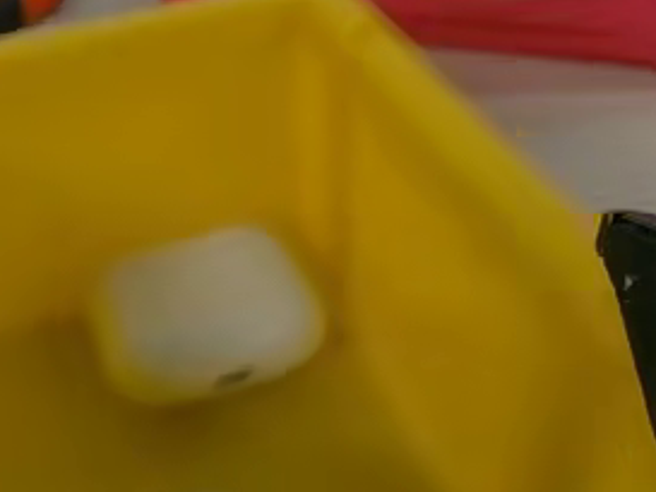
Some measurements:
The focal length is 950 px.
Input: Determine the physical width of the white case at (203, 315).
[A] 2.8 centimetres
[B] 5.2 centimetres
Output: [B] 5.2 centimetres
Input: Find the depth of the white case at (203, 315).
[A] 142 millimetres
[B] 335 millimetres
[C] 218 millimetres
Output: [C] 218 millimetres
